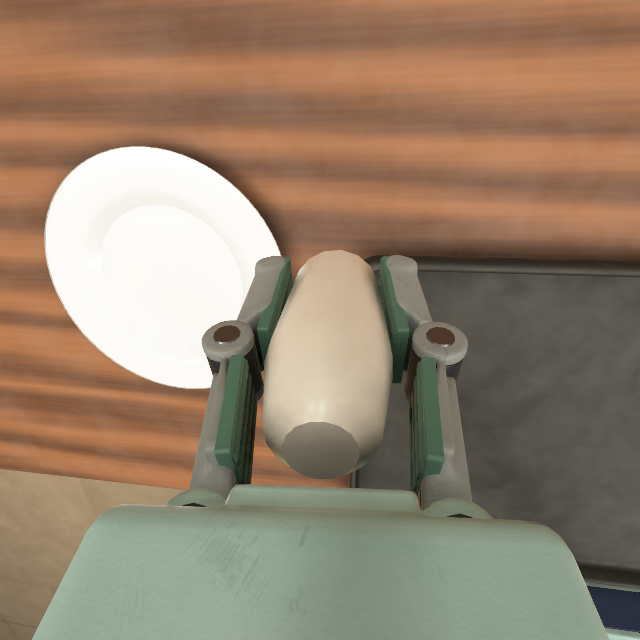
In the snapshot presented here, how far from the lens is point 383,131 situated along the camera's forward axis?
0.301 meters

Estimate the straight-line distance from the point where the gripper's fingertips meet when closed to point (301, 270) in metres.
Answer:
0.020

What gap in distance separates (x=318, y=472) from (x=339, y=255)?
0.086 meters

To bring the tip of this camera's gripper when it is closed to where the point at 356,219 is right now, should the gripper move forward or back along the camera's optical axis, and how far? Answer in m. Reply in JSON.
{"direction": "forward", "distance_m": 0.199}

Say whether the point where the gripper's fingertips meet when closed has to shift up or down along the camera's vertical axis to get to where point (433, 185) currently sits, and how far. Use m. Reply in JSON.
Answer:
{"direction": "up", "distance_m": 0.111}

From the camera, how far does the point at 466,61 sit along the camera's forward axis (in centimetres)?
27.3

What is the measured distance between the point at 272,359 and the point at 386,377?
0.093 ft

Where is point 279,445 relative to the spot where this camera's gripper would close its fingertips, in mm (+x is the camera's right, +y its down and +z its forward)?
(-14, 32, -62)

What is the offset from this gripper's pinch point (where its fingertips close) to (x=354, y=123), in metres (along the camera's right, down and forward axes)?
(0.023, -0.158, 0.165)

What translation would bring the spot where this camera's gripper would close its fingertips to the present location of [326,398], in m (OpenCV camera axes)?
(-0.004, 0.022, -0.065)

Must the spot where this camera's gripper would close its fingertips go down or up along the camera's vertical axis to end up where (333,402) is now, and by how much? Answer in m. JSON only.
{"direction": "down", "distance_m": 0.023}

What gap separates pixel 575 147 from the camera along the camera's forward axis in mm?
287

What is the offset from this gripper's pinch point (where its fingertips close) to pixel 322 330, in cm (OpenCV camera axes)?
(-0.5, 0.9, -5.0)

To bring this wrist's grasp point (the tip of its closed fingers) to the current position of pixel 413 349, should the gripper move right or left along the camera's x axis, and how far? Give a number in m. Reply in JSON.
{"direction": "right", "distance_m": 0.021}

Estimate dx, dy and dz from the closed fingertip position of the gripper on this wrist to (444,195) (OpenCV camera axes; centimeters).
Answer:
(10.4, -10.3, 18.0)

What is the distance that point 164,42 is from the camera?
11.59 inches

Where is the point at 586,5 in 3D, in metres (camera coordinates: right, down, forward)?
(0.186, -0.219, 0.251)

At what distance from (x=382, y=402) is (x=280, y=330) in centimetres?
3.3

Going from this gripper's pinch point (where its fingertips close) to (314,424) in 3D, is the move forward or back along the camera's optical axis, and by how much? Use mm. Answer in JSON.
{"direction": "back", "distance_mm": 66}

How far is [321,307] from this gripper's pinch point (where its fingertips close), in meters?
0.041
